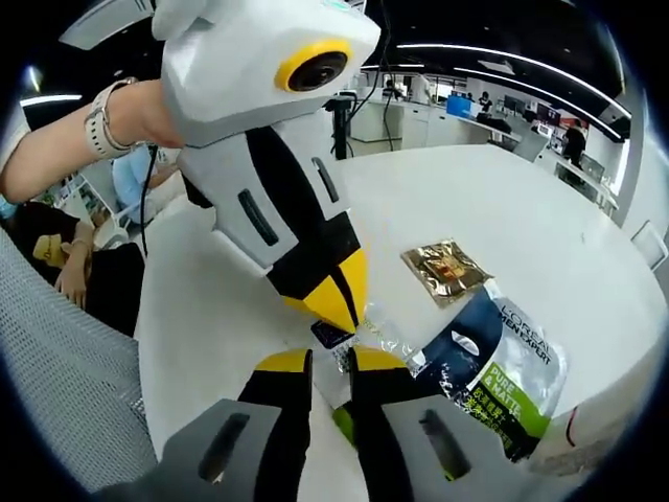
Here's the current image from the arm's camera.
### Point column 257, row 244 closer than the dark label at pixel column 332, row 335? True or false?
True.

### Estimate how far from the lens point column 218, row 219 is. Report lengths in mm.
The camera is 80 mm from point column 218, row 219.

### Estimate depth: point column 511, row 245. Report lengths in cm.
Close to 19.1 cm.

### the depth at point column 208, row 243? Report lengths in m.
Looks like 0.212 m.

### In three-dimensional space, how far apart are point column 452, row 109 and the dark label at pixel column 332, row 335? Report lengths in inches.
It comes to 107.7 in.

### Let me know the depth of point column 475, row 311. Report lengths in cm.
About 13.3 cm from the camera.

